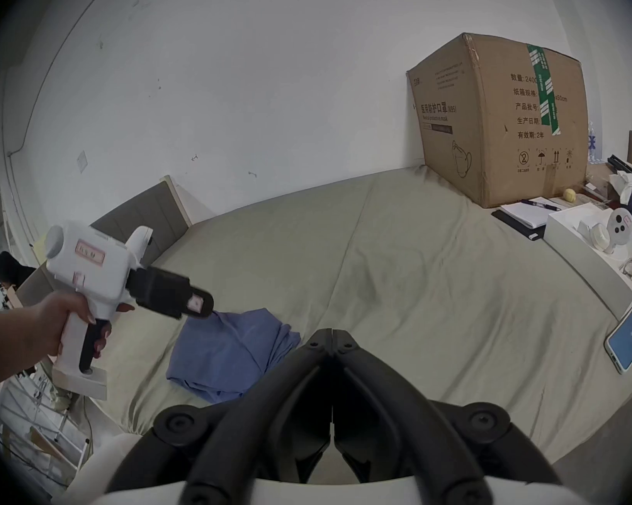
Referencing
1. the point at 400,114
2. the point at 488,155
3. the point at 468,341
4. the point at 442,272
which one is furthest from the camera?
the point at 400,114

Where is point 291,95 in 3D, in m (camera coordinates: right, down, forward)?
(-0.132, -0.775, 0.903)

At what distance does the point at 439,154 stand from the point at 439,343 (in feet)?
2.626

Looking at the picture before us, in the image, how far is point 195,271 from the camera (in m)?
0.696

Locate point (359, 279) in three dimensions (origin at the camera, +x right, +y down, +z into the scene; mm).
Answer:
(85, 55, 427)

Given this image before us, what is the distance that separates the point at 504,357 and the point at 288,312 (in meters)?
0.368

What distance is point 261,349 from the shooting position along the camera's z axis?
1.108 ft

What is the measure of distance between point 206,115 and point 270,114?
397 millimetres

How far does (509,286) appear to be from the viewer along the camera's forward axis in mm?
280

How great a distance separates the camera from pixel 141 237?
0.223m

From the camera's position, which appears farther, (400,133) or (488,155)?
(400,133)

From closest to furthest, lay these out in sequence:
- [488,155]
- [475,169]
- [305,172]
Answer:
[488,155]
[475,169]
[305,172]

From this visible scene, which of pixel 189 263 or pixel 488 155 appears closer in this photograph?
pixel 488 155

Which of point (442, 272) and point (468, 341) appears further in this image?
point (442, 272)

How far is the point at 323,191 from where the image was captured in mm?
1006

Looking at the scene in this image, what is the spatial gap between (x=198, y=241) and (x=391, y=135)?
1.094 meters

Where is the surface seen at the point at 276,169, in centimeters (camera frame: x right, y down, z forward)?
(-21.8, -44.7, 113.1)

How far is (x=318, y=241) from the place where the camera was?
611 millimetres

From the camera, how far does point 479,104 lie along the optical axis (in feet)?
1.182

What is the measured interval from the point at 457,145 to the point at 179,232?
1523 millimetres

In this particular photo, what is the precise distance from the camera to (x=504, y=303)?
26.1 cm

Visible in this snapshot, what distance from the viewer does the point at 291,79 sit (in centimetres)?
85.5

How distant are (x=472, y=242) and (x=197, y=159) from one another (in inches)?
55.01
